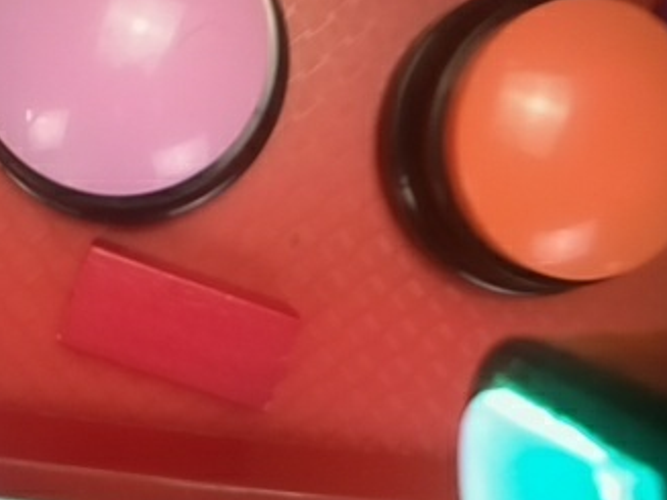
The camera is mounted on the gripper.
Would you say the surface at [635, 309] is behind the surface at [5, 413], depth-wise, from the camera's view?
Yes
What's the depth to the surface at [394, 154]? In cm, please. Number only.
19.0
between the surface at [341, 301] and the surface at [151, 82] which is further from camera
surface at [341, 301]
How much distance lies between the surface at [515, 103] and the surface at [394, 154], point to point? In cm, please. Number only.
3.6
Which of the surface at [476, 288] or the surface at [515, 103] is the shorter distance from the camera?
surface at [515, 103]
